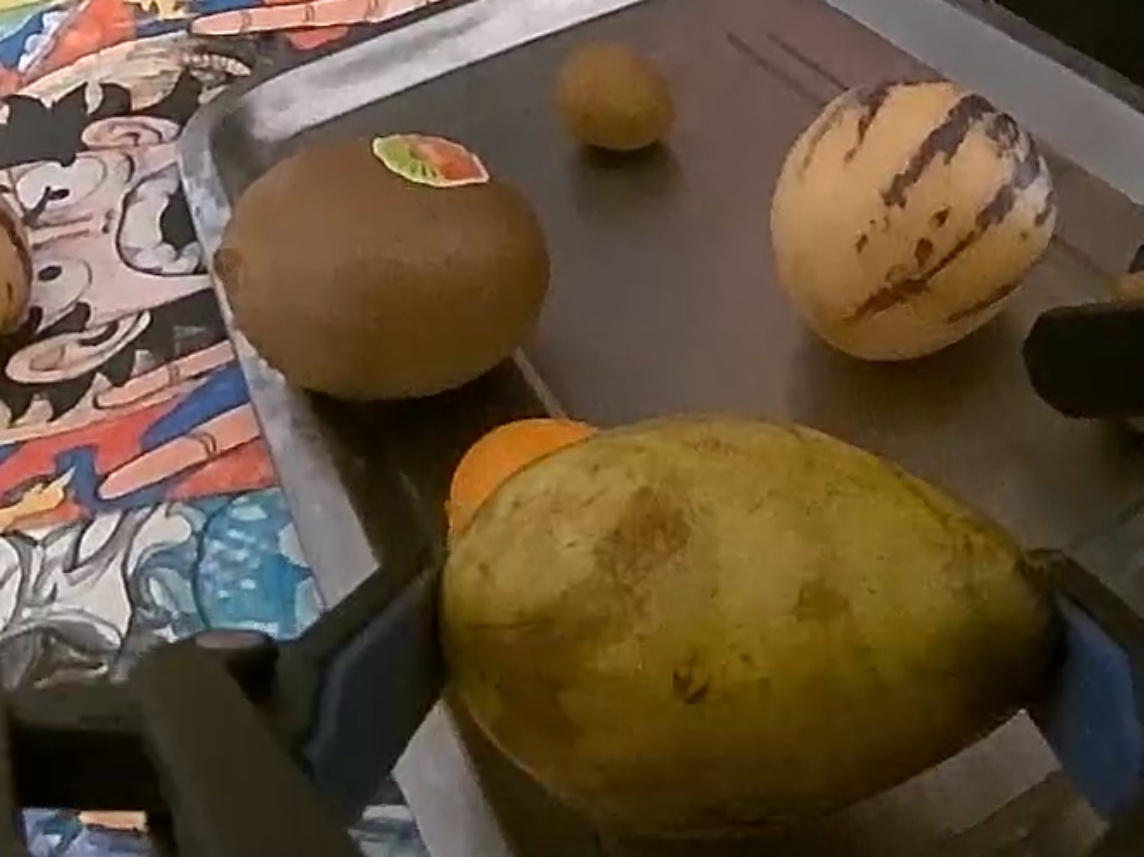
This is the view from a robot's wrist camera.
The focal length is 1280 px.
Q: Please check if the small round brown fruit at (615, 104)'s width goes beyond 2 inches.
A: No.
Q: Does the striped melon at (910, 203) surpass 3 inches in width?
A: No.
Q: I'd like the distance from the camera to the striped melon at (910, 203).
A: 8.6 inches.
